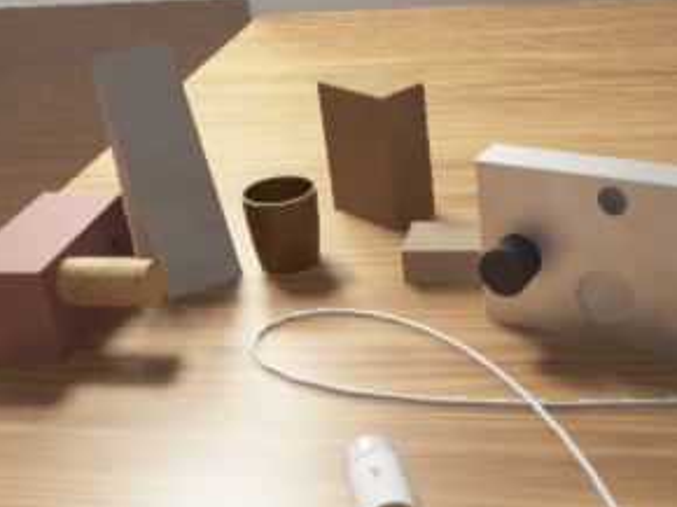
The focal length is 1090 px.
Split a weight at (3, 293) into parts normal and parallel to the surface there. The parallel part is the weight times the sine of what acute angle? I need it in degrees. 90 degrees.
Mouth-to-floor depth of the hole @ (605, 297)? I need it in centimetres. 0.4 centimeters.
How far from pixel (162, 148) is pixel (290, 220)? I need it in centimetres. 9.4 centimeters.
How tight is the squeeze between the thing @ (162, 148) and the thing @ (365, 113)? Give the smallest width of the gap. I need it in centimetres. 9.2 centimeters.
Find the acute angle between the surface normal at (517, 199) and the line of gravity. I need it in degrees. 90 degrees.
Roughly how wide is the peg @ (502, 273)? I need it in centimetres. 2.8 centimeters.
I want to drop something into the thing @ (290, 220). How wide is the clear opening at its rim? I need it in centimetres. 4.5 centimeters.
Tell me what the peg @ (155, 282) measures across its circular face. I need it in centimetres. 2.7 centimeters.
